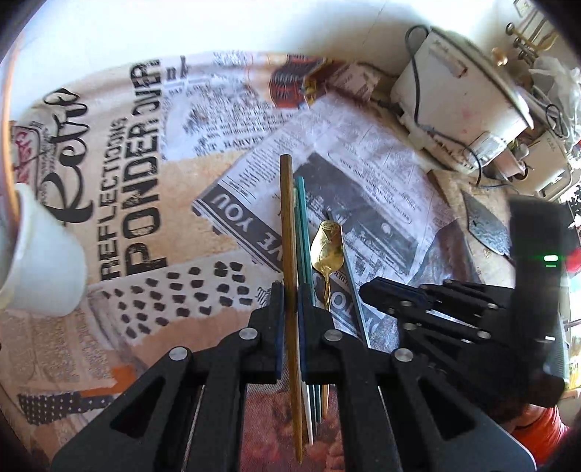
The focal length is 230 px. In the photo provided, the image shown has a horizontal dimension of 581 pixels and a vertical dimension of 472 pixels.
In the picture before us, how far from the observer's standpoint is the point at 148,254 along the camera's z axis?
168 mm

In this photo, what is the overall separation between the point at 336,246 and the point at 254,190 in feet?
0.309

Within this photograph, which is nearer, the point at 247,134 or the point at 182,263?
the point at 182,263

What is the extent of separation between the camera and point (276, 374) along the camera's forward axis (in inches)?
2.65

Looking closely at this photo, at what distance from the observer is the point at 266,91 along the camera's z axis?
0.285 metres

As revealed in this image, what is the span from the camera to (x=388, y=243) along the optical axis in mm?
237

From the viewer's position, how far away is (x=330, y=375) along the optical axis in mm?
67

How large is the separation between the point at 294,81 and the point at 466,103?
28.1cm

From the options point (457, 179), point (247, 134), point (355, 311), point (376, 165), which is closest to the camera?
point (355, 311)

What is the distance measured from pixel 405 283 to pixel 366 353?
18.4 cm

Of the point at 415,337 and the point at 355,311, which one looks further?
the point at 355,311

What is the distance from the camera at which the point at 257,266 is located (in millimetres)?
191

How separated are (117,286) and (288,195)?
0.162 metres

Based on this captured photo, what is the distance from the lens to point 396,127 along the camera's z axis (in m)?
0.344

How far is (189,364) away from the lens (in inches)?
2.51

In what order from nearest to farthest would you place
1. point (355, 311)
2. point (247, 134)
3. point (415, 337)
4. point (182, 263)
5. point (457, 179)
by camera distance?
1. point (415, 337)
2. point (182, 263)
3. point (355, 311)
4. point (247, 134)
5. point (457, 179)

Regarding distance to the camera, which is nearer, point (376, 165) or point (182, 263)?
point (182, 263)

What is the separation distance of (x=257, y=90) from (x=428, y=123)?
0.275m

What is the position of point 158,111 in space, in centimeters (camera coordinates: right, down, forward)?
(-17.2, -16.0, 22.4)

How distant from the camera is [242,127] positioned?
244mm

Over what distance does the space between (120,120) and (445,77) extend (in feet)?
1.521

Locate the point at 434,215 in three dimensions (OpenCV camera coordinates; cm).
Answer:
(20.8, -2.9, 28.0)

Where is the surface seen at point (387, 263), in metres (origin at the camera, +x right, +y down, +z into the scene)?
(0.103, 0.030, 0.226)
